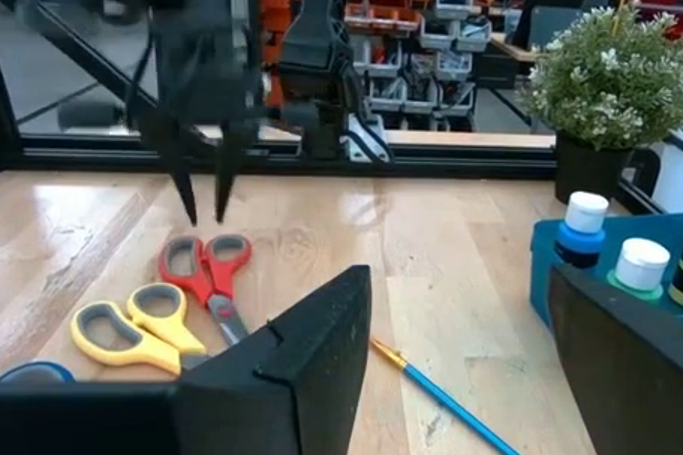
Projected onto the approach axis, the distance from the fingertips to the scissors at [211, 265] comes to 26.2 centimeters.
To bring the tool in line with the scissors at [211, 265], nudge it left.
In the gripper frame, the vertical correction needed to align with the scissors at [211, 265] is 13.5 centimeters down.
